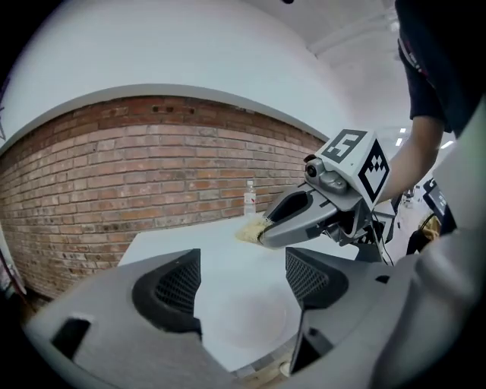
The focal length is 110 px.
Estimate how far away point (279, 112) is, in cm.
64.4
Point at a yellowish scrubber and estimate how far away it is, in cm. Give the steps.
Location: (250, 231)
Edge pixels: (245, 241), (261, 217)
Apparent size = √((261 − 245)² + (241 − 217)²) = 29 px
Physical size ≈ 3.9 cm
Depth = focal length × physical size / apparent size = 110 × 3.9 / 29 = 14.8 cm
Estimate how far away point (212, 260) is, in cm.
33.3
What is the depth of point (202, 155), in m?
0.583
